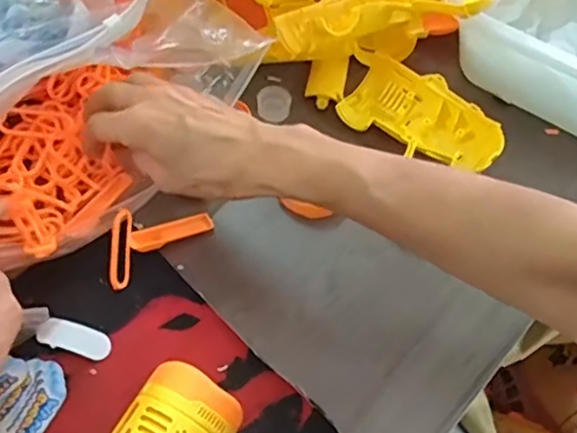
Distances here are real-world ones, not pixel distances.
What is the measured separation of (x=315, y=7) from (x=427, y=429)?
337 mm

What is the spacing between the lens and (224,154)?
13.83 inches

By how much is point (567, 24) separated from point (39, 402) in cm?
48.2

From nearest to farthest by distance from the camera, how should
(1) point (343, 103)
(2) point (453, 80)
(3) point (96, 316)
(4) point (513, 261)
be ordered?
(4) point (513, 261), (3) point (96, 316), (1) point (343, 103), (2) point (453, 80)

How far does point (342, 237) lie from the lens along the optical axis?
0.429 meters

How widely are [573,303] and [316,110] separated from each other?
266mm

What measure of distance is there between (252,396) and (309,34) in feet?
0.870

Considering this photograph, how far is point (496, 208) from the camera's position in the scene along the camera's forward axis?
32.1 cm

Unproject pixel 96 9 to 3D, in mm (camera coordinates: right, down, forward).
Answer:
(-138, -149, 433)

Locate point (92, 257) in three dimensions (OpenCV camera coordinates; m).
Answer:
(-0.136, 0.029, 0.417)

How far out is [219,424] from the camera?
1.066ft

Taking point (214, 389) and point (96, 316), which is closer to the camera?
point (214, 389)

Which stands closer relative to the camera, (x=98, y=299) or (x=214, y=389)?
(x=214, y=389)

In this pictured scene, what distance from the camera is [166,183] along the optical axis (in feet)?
1.212

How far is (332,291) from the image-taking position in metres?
0.417

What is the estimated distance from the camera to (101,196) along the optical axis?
0.440 metres

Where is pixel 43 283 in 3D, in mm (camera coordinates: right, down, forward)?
(-165, 45, 406)

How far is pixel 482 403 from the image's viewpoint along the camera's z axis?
23.46 inches

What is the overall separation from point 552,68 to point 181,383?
13.37 inches

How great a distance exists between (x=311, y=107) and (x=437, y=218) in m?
0.214

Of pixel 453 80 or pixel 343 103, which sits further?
pixel 453 80

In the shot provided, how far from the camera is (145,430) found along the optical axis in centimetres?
31.3

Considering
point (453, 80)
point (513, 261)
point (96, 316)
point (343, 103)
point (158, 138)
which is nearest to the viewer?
point (513, 261)
